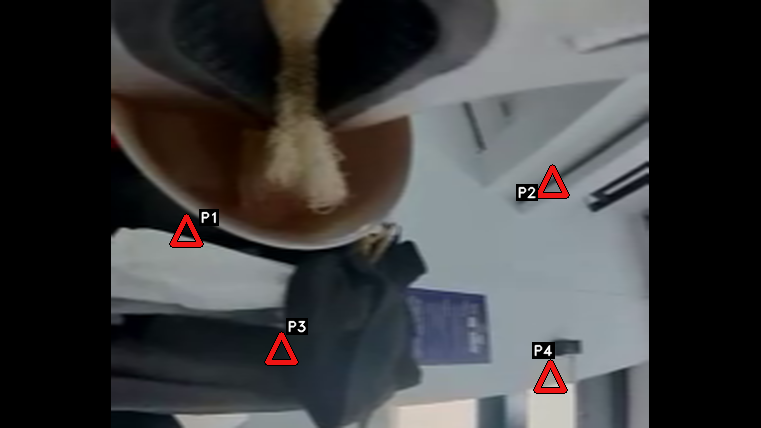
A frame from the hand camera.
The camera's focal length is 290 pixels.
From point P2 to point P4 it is 1.02 m.
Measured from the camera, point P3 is 0.51 m away.
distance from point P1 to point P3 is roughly 0.31 m
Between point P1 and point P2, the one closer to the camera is point P1.
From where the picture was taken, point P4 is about 1.34 m away.
